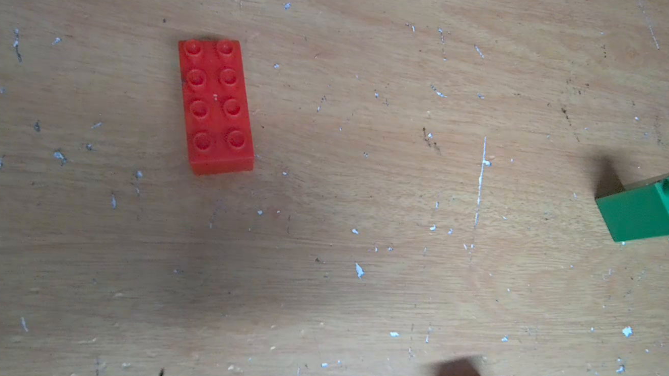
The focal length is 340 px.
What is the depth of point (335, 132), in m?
0.211
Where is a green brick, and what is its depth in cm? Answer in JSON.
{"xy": [662, 208], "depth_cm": 21.1}
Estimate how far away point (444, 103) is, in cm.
23.5
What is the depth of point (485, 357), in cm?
20.3
